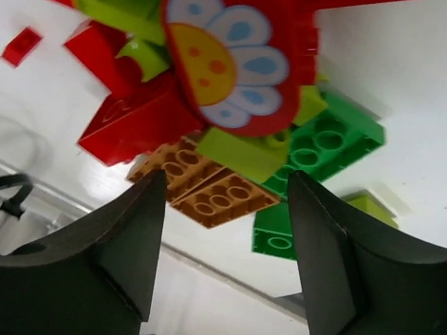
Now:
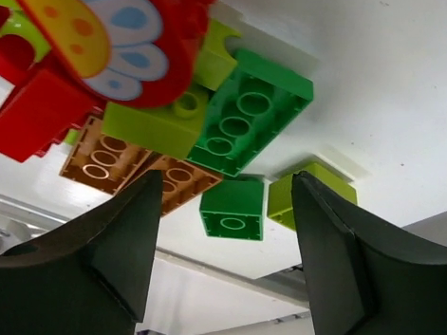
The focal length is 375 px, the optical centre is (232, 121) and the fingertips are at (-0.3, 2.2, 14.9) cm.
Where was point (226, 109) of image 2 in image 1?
[299, 141]
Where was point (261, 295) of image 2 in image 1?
[279, 314]
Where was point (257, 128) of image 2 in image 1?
[323, 161]
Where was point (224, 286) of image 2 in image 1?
[242, 300]
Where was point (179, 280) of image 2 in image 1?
[189, 286]
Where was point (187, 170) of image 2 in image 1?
[247, 189]
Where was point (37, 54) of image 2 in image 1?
[145, 75]
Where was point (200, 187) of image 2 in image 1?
[255, 206]
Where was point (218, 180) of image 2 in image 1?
[275, 202]
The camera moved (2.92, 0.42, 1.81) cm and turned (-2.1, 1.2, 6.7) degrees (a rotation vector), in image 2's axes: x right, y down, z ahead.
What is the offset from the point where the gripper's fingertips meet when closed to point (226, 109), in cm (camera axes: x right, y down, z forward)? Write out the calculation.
In image 1: (299, 141)
Lens distortion: small
With the camera's turn undone = (299, 141) rotated by (2.1, -1.2, -6.7) degrees = (292, 120)
Parallax in x = 292 - 226 = 66 px
Pixels from centre = 292 - 232 = 60 px
Depth = (focal length * move right - pixels from centre * move ahead) / parallax = (375 * 2.92 - 60 * 1.81) / 66 = (1095 - 108.6) / 66 = 986.4 / 66 = 14.9 cm
Right of the camera = (x - centre x) * depth / focal length = (226 - 232) * 14.9 / 375 = -0.2 cm
Down from the camera = (y - centre y) * depth / focal length = (109 - 121) * 14.9 / 375 = -0.5 cm
Offset = (right, down, depth) - fingertips = (-0.2, -0.5, 14.9) - (-0.3, 2.2, 14.9) = (0.1, -2.7, 0.0) cm
Would the fingertips close on that exact spot? no
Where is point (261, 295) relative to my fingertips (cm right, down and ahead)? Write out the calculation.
In image 1: (279, 314)
Lens distortion: small
With the camera's turn undone = (279, 314) rotated by (2.1, -1.2, -6.7) degrees = (291, 290)
Parallax in x = 291 - 261 = 30 px
Pixels from centre = 291 - 232 = 59 px
Depth = (focal length * move right - pixels from centre * move ahead) / parallax = (375 * 2.92 - 59 * 1.81) / 30 = (1095 - 106.79) / 30 = 988.21 / 30 = 32.9 cm
Right of the camera = (x - centre x) * depth / focal length = (261 - 232) * 32.9 / 375 = 2.5 cm
Down from the camera = (y - centre y) * depth / focal length = (295 - 121) * 32.9 / 375 = 15.3 cm
Offset = (right, down, depth) - fingertips = (2.5, 15.3, 32.9) - (-0.3, 2.2, 14.9) = (2.8, 13.1, 18.0) cm
Would the fingertips close on that exact spot? no
